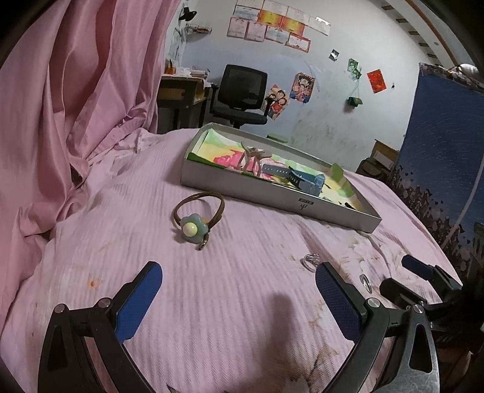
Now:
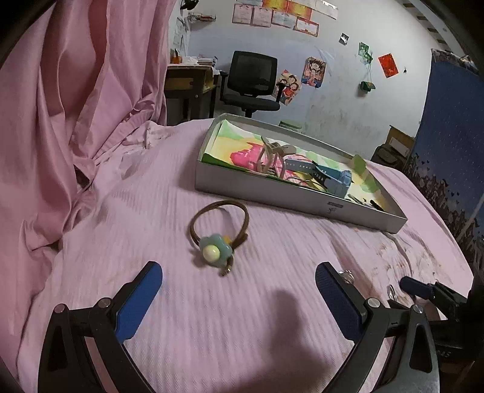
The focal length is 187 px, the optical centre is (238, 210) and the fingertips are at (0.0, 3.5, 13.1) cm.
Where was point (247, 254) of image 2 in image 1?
[222, 234]
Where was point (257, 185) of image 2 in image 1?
[234, 181]
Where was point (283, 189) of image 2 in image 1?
[257, 185]
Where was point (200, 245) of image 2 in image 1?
[181, 225]
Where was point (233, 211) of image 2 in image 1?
[211, 201]
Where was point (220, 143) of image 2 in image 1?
[205, 148]
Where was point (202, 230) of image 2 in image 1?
[184, 213]
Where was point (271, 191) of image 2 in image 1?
[247, 187]
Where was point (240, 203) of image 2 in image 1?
[218, 194]
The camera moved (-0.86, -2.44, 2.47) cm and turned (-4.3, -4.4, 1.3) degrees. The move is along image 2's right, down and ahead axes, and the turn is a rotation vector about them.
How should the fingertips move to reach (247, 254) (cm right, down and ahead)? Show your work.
Same point in image 1: (222, 234)
Lens distortion: small
Without the rotation = (222, 234) rotated by (4.3, 4.4, -1.3) degrees = (237, 220)
Disparity in y = 220 - 254 = -34 px
Pixels from centre = 220 - 210 = 10 px
Depth = (focal length × move down - pixels from centre × move ahead) / disparity = (187 × (-2.44) - 10 × 2.47) / (-34) = (-456.28 - 24.7) / (-34) = -480.98 / (-34) = 14.1 cm
Right of the camera = (x - centre x) × depth / focal length = (247 - 238) × 14.1 / 187 = 0.7 cm
Down from the camera = (y - centre y) × depth / focal length = (254 - 210) × 14.1 / 187 = 3.3 cm
From the fingertips = (right, down, depth) - fingertips = (0.7, 3.3, 14.1) - (0.0, 3.5, 13.1) = (0.7, -0.2, 1.0) cm
Is that point where the fingertips would close? maybe
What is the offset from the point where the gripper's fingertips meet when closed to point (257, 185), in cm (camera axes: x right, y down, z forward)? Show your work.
Same point in image 1: (234, 181)
Lens distortion: small
Without the rotation = (234, 181) rotated by (4.3, 4.4, -1.3) degrees = (248, 166)
Disparity in y = 166 - 185 = -19 px
Pixels from centre = 166 - 210 = -44 px
Depth = (focal length × move down - pixels from centre × move ahead) / disparity = (187 × (-2.44) - (-44) × 2.47) / (-19) = (-456.28 - (-108.68)) / (-19) = -347.6 / (-19) = 18.3 cm
Right of the camera = (x - centre x) × depth / focal length = (257 - 238) × 18.3 / 187 = 1.9 cm
Down from the camera = (y - centre y) × depth / focal length = (185 - 210) × 18.3 / 187 = -2.4 cm
From the fingertips = (right, down, depth) - fingertips = (1.9, -2.4, 18.3) - (0.0, 3.5, 13.1) = (1.9, -5.9, 5.2) cm
Is that point where the fingertips would close? no
